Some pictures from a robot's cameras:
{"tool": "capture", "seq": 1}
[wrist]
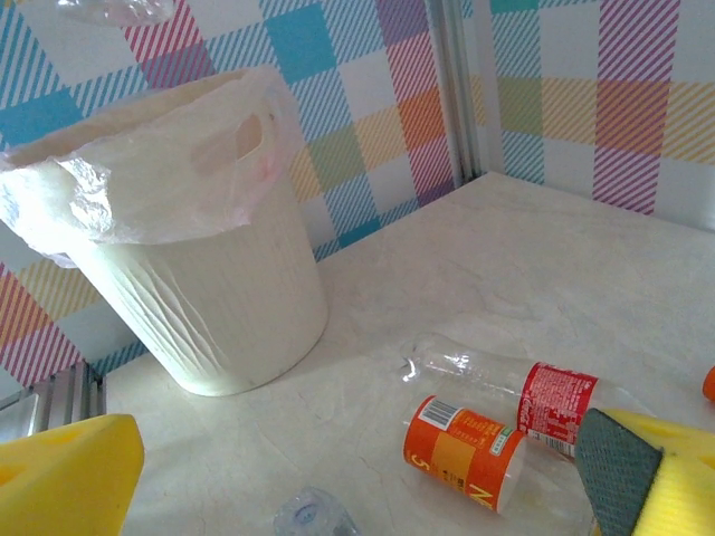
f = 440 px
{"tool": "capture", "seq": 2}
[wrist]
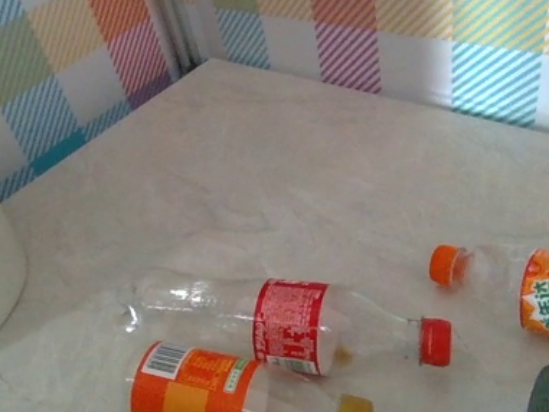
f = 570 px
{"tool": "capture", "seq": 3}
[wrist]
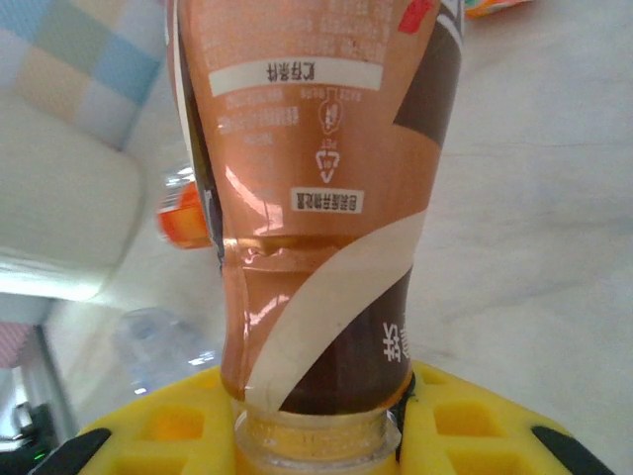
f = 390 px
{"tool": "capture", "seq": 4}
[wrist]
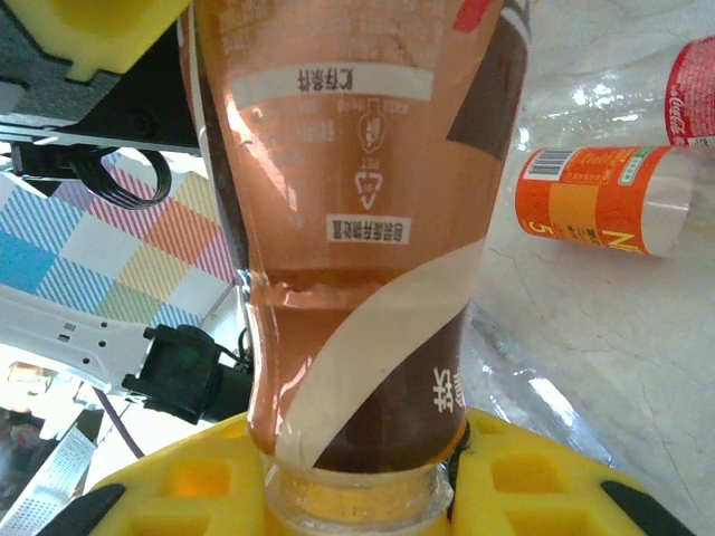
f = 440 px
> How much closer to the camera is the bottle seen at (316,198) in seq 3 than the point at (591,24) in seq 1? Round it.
18 inches.
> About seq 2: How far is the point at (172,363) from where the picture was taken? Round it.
About 14 inches.
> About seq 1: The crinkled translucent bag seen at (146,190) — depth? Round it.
About 13 inches.
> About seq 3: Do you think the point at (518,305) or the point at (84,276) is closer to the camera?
The point at (518,305).
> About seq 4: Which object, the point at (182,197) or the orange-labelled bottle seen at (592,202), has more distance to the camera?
The point at (182,197).
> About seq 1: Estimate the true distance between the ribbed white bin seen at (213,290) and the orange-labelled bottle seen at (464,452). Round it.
About 10 inches.
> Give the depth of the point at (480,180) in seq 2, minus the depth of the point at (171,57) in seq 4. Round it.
17 inches.
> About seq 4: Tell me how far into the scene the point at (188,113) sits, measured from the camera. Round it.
About 4 inches.
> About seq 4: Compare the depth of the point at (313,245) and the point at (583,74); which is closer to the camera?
The point at (313,245).
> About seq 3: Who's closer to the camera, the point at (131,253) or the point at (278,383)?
The point at (278,383).
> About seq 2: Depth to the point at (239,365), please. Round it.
About 14 inches.
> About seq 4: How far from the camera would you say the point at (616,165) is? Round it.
About 9 inches.
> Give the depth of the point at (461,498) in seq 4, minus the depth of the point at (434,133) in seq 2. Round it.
-21 inches.
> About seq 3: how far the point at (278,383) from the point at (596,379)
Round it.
About 6 inches.
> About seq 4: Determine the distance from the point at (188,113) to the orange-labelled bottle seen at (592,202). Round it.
About 8 inches.
